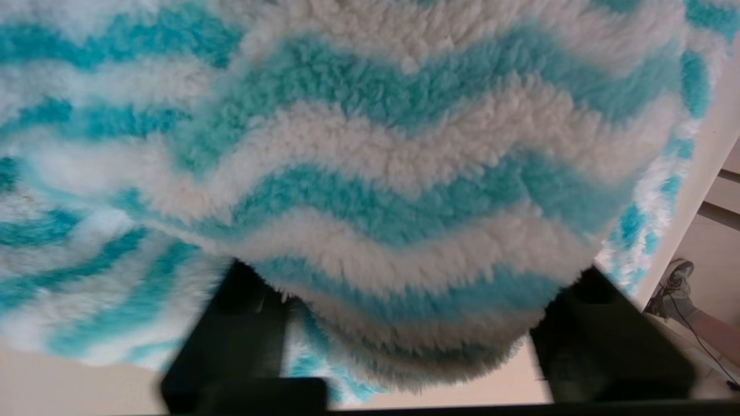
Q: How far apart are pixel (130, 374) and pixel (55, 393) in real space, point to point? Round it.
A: 2 cm
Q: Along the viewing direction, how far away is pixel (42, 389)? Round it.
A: 12 cm
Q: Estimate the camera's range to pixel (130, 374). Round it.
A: 13 cm
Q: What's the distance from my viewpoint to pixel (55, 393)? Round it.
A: 12 cm
